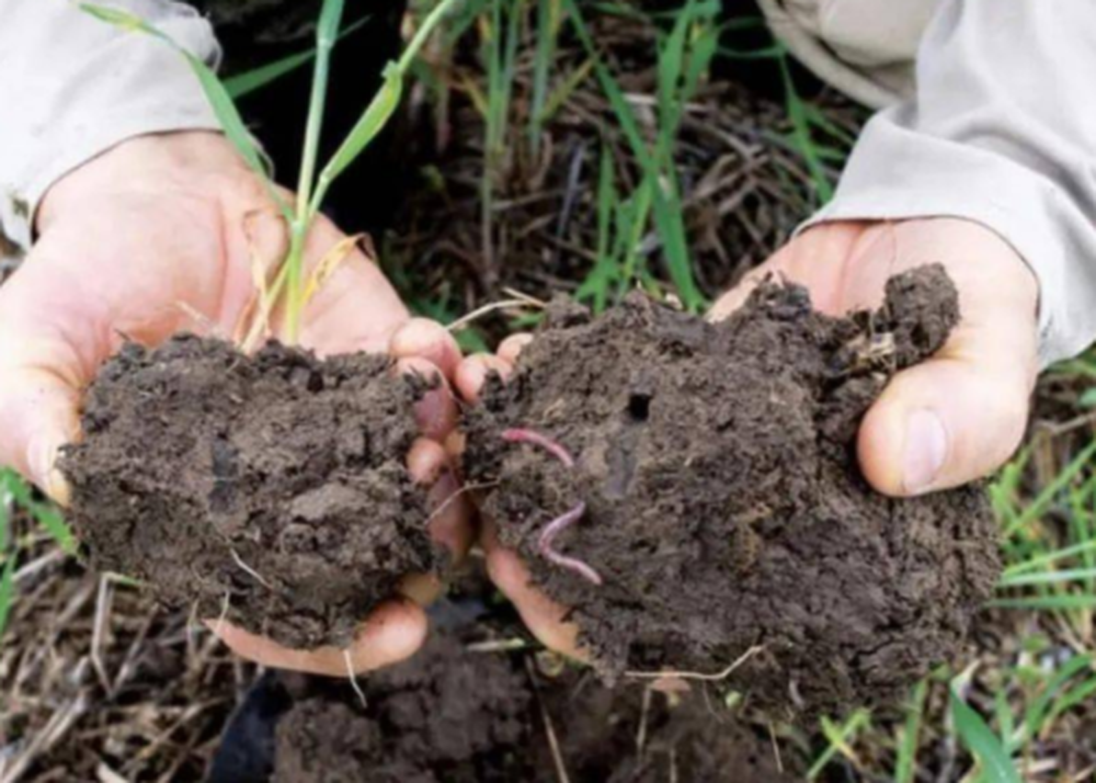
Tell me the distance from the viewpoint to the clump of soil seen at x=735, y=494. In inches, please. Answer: 21
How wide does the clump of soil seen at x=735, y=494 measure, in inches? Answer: 6
